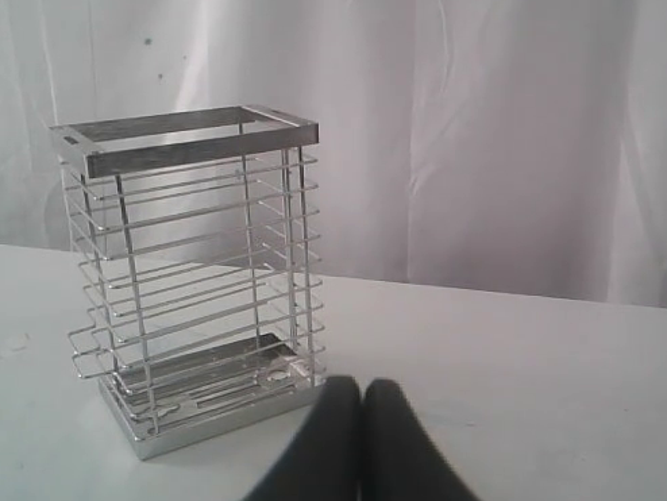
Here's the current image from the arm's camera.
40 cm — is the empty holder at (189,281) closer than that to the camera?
No.
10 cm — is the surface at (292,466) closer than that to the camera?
Yes.
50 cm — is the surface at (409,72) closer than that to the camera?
No.
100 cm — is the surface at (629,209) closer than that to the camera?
Yes.
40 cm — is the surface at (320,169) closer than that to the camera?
No.
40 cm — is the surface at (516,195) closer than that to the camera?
No.
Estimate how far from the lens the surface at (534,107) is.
66.2 cm.
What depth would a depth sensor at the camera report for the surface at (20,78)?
82.4 cm.
